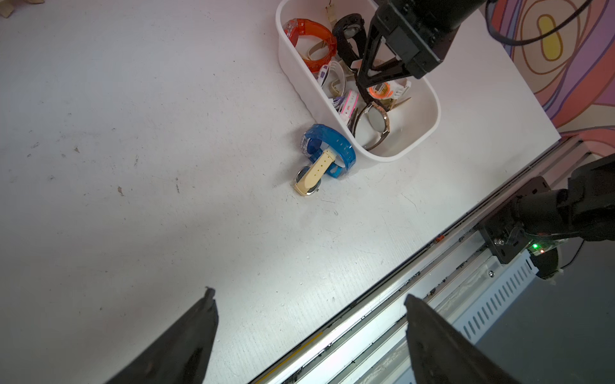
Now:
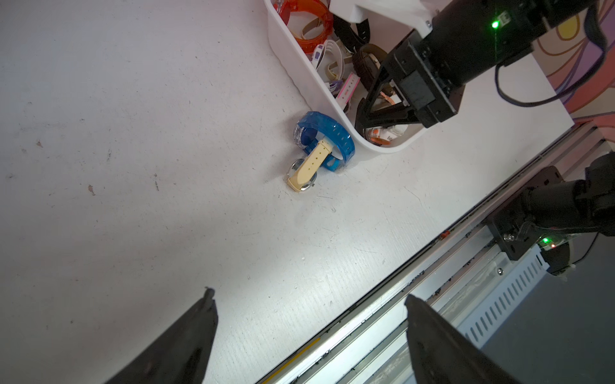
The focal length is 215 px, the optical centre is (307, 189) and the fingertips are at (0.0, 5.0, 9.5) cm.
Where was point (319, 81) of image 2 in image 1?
[323, 95]
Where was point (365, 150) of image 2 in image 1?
[365, 159]
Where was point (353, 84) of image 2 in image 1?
[353, 99]
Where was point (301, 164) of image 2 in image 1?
[307, 170]
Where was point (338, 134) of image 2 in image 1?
[340, 145]
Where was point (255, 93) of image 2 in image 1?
[266, 107]
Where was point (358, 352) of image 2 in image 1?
[358, 346]
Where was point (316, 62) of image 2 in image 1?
[322, 81]
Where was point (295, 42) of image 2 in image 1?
[301, 59]
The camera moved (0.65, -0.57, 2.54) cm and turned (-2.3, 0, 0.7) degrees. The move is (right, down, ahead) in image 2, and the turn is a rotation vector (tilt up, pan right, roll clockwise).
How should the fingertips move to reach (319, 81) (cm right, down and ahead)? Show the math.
Match in image 1: (323, 95)
Lens distortion: small
With the camera's turn undone = (323, 95) rotated by (2.3, 0, -0.7) degrees = (322, 84)
Shift in x = 322 − 319 = 3 px, too small to triangulate
Depth ≈ 23.5 cm
Right of the camera ≈ 1.3 cm
Down from the camera ≈ -11.0 cm
From the fingertips = (right, down, depth) − fingertips = (1.3, -11.0, 23.5) − (0.0, 5.0, 9.5) = (1.3, -16.0, 14.0) cm
Would the fingertips close on that exact spot? no
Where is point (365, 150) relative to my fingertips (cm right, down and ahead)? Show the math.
Match in image 1: (365, 159)
Lens distortion: small
With the camera's turn undone = (365, 159) rotated by (2.3, 0, -0.7) degrees = (365, 149)
Shift in y = 149 − 150 = -1 px, too small to triangulate
Depth ≈ 24.2 cm
Right of the camera ≈ 6.5 cm
Down from the camera ≈ -4.1 cm
From the fingertips = (right, down, depth) − fingertips = (6.5, -4.1, 24.2) − (0.0, 5.0, 9.5) = (6.5, -9.1, 14.7) cm
Would the fingertips close on that exact spot? no
